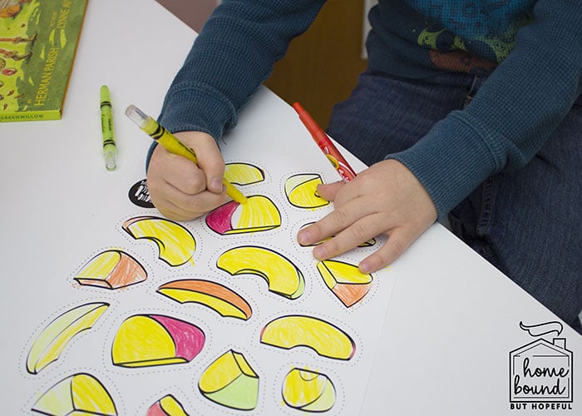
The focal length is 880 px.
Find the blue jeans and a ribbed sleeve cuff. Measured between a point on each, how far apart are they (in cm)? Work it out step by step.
Blue jeans: at (505, 200), depth ≈ 85.1 cm
Ribbed sleeve cuff: at (451, 160), depth ≈ 73.7 cm
Offset across the image ≈ 8.1 cm
Depth offset = 85.1 - 73.7 = 11.4 cm
Straight-line distance = sqrt(offset across the image^2 + depth offset^2) = sqrt(8.1^2 + 11.4^2) = 14.0 cm
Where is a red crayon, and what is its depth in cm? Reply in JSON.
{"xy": [325, 144], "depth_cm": 74.0}
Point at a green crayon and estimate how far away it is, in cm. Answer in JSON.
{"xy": [108, 131], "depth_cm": 78.2}
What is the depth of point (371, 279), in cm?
68.7
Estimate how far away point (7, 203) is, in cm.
74.8
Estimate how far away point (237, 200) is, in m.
0.740
